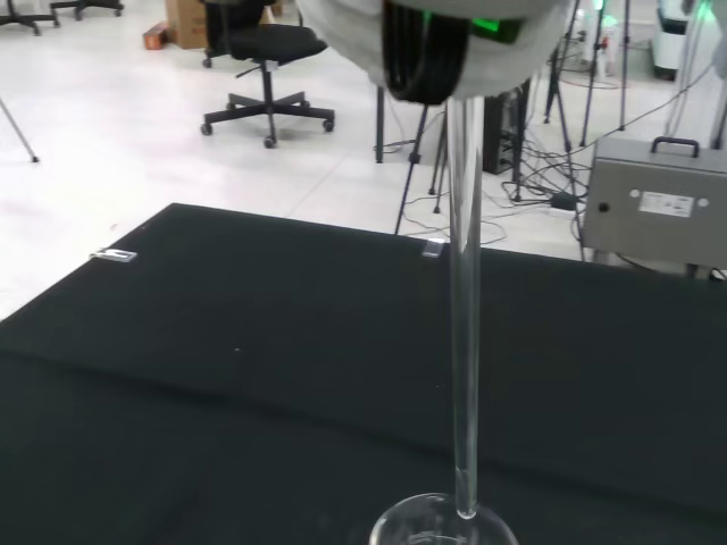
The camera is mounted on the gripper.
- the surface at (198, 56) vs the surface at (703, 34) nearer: The surface at (703, 34)
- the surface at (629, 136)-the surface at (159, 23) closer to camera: The surface at (629, 136)
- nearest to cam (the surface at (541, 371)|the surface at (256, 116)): The surface at (541, 371)
